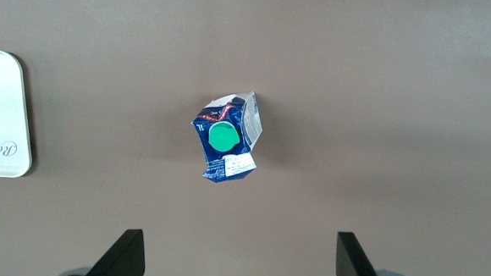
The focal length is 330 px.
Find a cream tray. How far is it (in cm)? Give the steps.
Location: (8, 115)
Opposite edges: (12, 54), (12, 177)
Size in the image = 177 - 54 = 123 px
Real size ≈ 21.6 cm
Distance from the camera = focal length * real size / size in the image = 330 * 21.6 / 123 = 58.0 cm
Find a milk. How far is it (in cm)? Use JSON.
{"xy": [228, 138], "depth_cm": 36.6}
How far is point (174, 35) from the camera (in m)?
0.533
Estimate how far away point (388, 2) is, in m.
0.518
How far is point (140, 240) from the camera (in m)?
0.151
